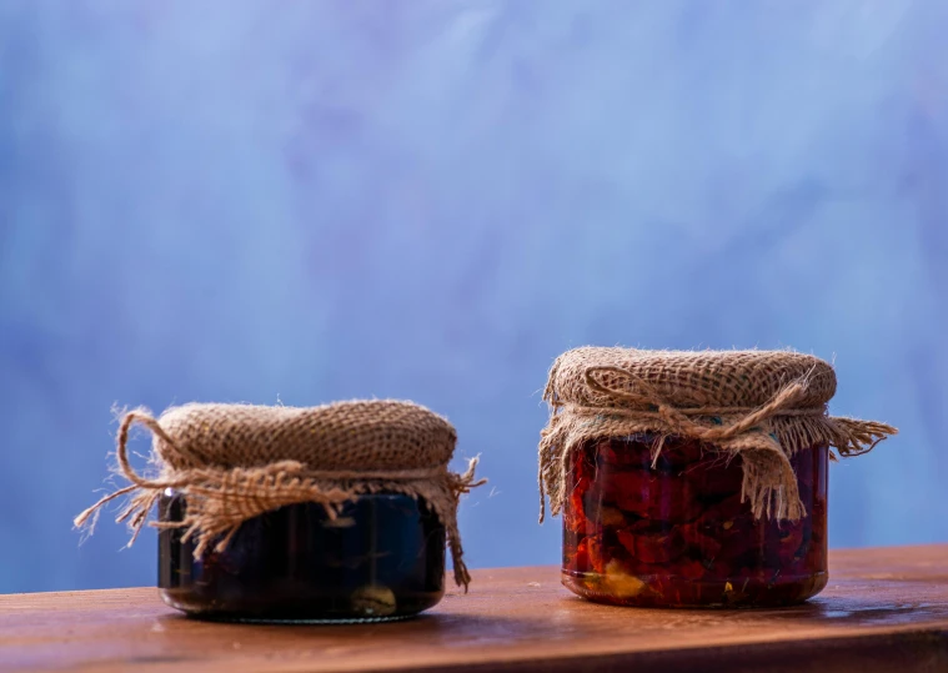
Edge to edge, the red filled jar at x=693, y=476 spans 7.6cm.
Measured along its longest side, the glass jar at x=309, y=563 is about 7.9cm.
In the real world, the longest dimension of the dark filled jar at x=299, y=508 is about 10.5cm.
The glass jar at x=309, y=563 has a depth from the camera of 50.8cm.
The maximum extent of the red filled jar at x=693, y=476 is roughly 10.7cm.
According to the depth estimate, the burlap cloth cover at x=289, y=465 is 50.1cm from the camera.
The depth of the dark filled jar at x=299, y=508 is 50.9cm.
